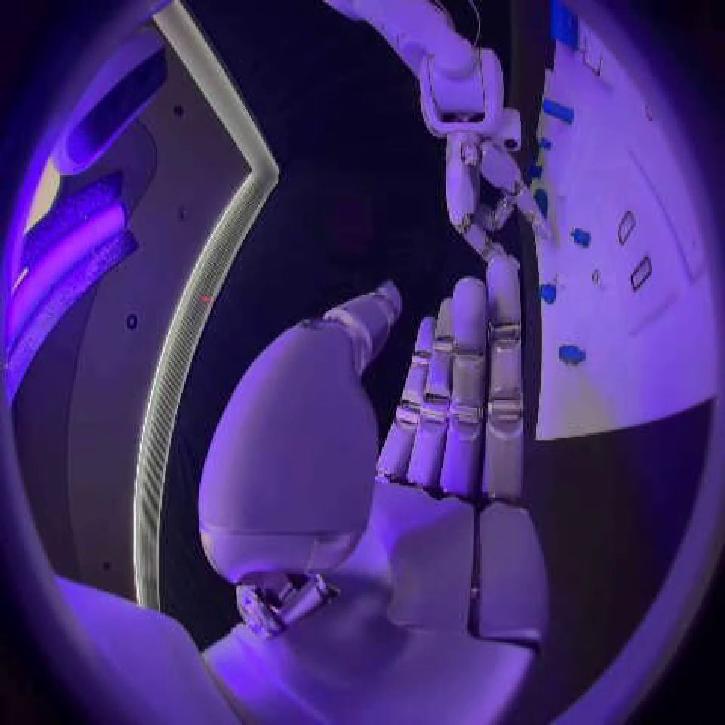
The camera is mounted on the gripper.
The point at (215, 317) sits one thousand seventy-nine millimetres from the camera.
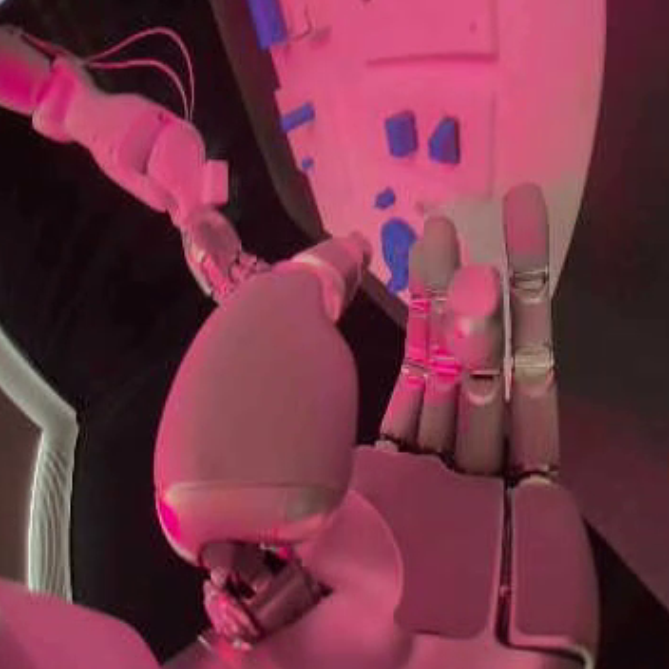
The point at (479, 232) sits one hundred fifty-five millimetres from the camera.
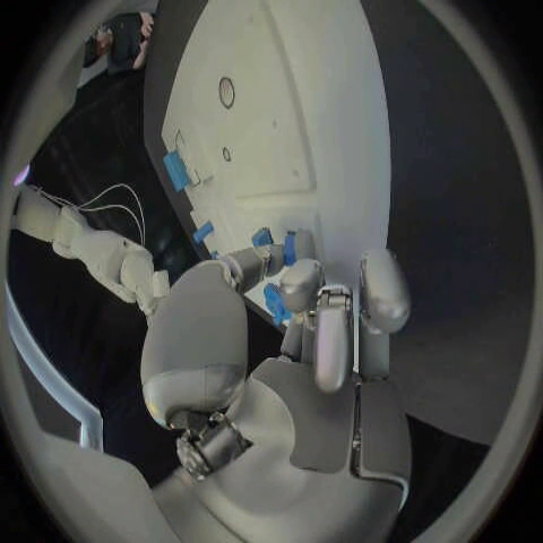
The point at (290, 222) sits one hundred thirty-seven millimetres from the camera.
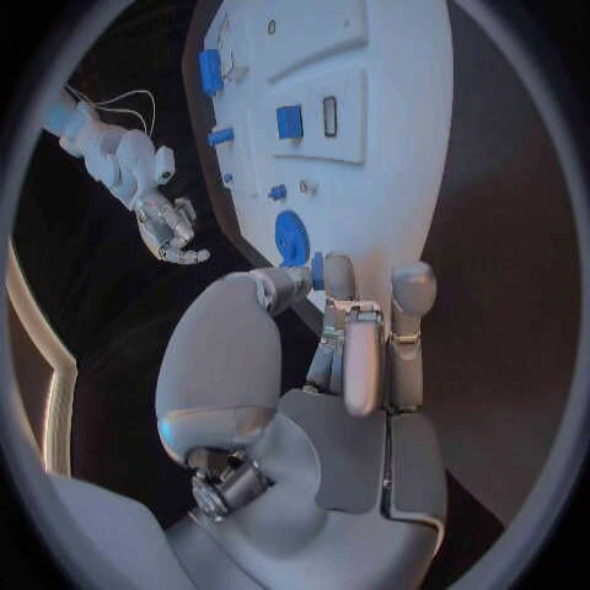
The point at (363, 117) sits eighty-one millimetres from the camera.
